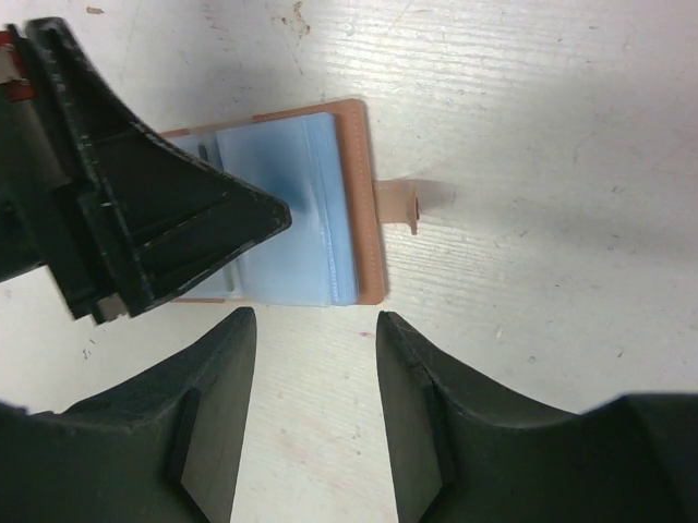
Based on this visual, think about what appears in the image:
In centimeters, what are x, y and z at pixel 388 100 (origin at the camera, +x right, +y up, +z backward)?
(1.9, 7.6, -22.5)

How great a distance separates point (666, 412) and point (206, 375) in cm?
7.3

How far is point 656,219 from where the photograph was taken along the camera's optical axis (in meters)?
0.205

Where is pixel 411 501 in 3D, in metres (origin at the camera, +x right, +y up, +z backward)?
(0.012, -0.046, -0.092)

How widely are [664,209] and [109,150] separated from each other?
221mm

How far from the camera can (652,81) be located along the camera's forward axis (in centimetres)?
19.1

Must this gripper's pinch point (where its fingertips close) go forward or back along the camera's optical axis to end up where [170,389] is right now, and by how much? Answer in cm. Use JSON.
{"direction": "back", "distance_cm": 6.9}

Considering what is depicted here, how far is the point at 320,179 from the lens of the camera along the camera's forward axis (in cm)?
24.0

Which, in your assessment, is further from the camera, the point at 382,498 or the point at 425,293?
the point at 382,498

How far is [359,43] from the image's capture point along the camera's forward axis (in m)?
0.221

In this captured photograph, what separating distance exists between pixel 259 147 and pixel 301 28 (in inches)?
2.40

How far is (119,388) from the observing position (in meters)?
0.081

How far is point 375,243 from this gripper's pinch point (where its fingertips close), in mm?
104

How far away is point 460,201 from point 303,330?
117 millimetres

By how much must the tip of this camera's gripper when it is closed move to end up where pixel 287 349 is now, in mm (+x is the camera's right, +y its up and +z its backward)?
(-27, -35, -138)

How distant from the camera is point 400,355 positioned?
0.337 feet

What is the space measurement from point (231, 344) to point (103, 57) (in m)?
0.241

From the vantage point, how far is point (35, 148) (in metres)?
0.140

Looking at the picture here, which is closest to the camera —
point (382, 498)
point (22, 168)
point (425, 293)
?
point (22, 168)

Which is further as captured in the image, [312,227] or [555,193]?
[312,227]

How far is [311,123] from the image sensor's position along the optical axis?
0.231 metres

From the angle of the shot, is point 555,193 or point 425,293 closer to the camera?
point 555,193

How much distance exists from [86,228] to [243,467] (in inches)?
9.33

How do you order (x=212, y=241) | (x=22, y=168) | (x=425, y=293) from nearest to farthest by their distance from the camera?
(x=22, y=168) → (x=212, y=241) → (x=425, y=293)

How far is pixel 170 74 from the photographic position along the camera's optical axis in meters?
0.256

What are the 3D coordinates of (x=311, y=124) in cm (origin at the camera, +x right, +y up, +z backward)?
(-1.9, 6.7, -23.1)

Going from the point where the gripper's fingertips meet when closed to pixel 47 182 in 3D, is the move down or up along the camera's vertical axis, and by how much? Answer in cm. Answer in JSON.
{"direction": "up", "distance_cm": 4.3}
